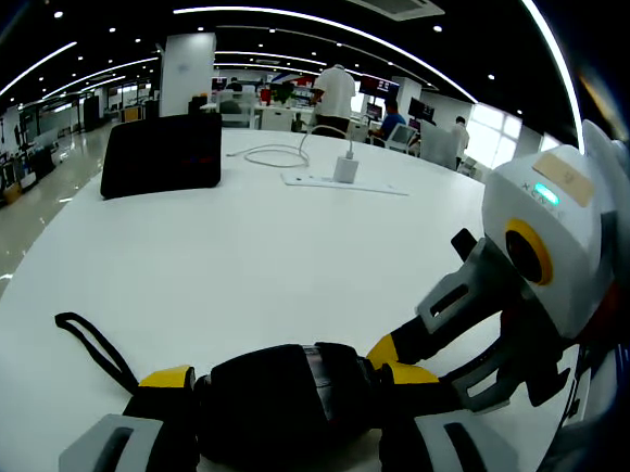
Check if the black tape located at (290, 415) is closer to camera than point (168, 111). yes
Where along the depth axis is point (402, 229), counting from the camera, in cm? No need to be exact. The camera is 36 centimeters from point (402, 229).
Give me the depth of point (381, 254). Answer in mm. The camera is 289 millimeters from point (381, 254).
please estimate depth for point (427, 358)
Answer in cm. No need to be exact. Point (427, 358) sits about 12 centimeters away.
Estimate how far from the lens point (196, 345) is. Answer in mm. Approximately 141 millimeters.
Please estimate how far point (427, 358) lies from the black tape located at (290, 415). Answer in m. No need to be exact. They're about 0.11 meters apart.
